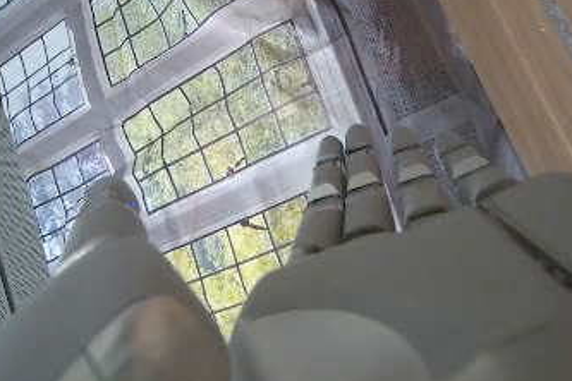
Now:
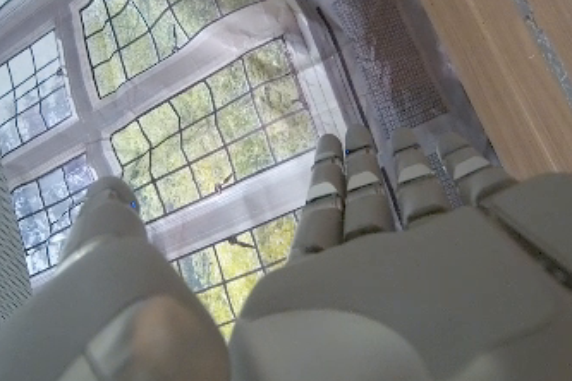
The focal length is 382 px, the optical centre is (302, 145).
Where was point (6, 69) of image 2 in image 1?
[18, 59]
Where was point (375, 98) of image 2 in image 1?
[385, 80]
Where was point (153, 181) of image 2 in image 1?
[166, 166]
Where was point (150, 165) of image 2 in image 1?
[162, 151]
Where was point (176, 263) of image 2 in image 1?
[189, 246]
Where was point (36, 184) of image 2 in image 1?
[52, 172]
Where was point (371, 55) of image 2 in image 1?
[381, 37]
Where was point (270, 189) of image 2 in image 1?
[281, 172]
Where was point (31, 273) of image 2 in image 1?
[48, 260]
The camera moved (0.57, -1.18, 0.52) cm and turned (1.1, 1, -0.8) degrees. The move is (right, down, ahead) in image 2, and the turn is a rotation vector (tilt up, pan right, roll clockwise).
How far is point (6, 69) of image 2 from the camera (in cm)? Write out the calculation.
In image 1: (18, 59)
Lens distortion: small, but non-square pixels can throw off triangulation
Depth ≈ 75.4 cm
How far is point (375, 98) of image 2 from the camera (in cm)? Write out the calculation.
In image 1: (385, 80)
Lens distortion: small
With the camera's turn undone = (385, 80) rotated by (-1.1, -1, 0.8) degrees = (379, 89)
Parallax in y = 89 − 98 = -9 px, too small to triangulate
Depth ≈ 54.0 cm
